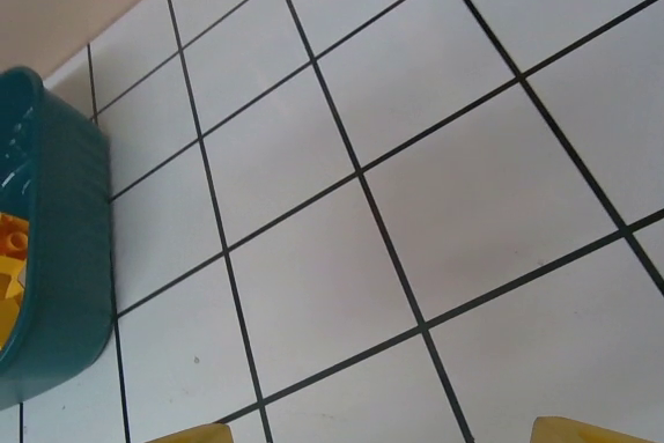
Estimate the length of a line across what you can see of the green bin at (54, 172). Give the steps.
Physical span ≈ 20.4 cm
Opposite edges: (56, 97), (56, 384)
Apparent span = 384 − 97 = 287 px
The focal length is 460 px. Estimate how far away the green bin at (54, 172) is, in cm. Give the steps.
Depth = focal length × physical span / apparent span = 460 × 20.4 / 287 = 32.7 cm
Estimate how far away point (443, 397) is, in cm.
21.0
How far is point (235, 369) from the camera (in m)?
0.262
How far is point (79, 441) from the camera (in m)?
0.297
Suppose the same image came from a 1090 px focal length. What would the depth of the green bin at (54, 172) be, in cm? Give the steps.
Depth = focal length × physical span / apparent span = 1090 × 20.4 / 287 = 77.5 cm
